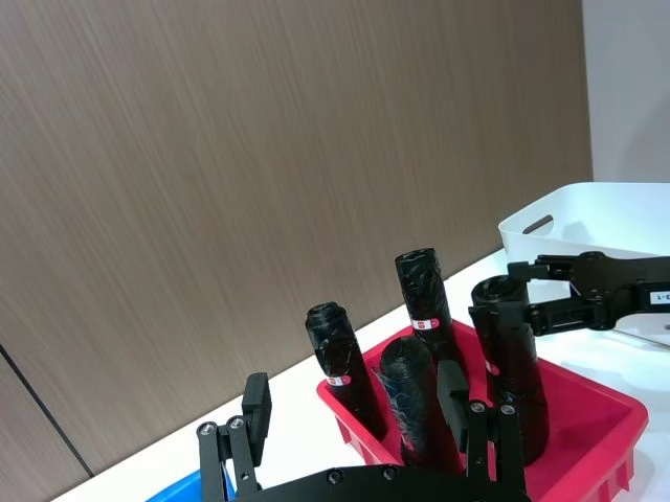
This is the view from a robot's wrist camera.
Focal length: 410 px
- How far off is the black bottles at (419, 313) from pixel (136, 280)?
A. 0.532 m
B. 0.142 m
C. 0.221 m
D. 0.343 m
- D
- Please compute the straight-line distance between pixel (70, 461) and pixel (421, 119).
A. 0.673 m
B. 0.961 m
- A
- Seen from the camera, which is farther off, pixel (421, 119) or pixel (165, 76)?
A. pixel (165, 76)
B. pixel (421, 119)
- B
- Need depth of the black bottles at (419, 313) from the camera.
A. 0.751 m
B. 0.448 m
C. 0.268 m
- B
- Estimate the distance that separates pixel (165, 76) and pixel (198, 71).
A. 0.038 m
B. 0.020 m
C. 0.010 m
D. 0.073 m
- A
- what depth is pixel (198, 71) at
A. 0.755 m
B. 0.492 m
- B
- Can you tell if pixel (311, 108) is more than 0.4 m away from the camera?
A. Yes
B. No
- A
